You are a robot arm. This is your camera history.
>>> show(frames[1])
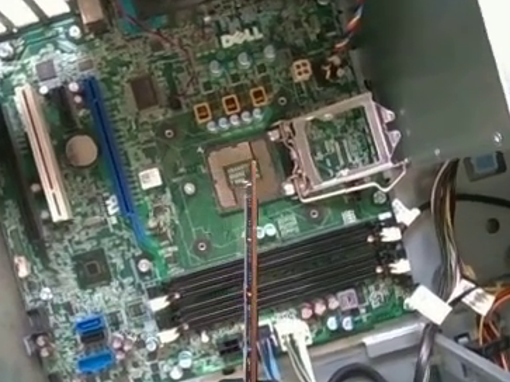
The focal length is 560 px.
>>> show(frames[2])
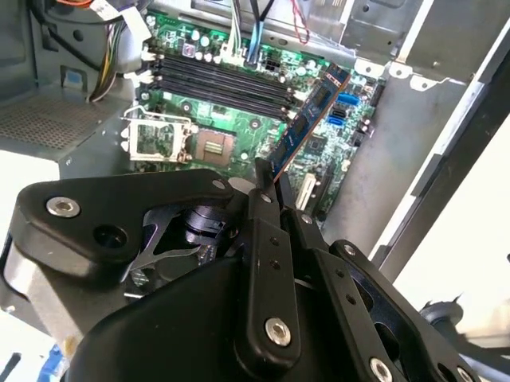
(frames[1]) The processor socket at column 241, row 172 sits 35.7 centimetres from the camera.
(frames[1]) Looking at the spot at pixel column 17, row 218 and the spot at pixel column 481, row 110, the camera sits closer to the spot at pixel column 481, row 110.
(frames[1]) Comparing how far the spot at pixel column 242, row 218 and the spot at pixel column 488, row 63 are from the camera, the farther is the spot at pixel column 242, row 218.
